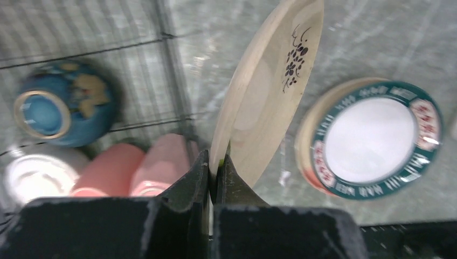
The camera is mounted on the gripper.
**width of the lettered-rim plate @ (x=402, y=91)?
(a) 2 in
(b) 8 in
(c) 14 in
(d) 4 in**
(b)

